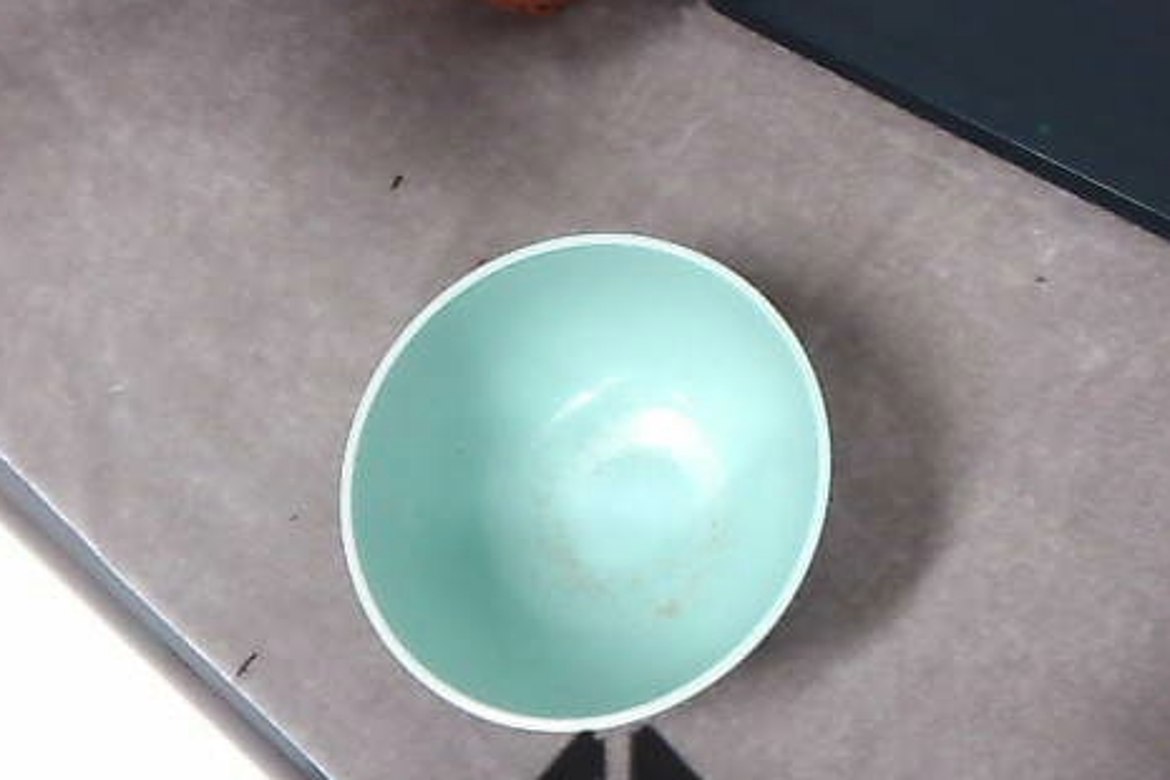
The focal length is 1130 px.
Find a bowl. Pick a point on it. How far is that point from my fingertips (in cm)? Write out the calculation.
Where the fingertips would meet: at (620, 767), depth ≈ 12.3 cm
Bowl: at (585, 476), depth ≈ 32.0 cm
Ahead = object depth − fingertip depth = 32.0 − 12.3 = 19.7 cm
Right of the fingertips ≈ -0.8 cm
Down from the fingertips ≈ -3.5 cm
Distance = √(ahead² + right² + down²) = √(19.7² + (-0.8)² + (-3.5)²) = 20.0 cm
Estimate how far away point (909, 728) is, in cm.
28.4
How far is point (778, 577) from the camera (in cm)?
26.6
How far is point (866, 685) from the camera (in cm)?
29.0
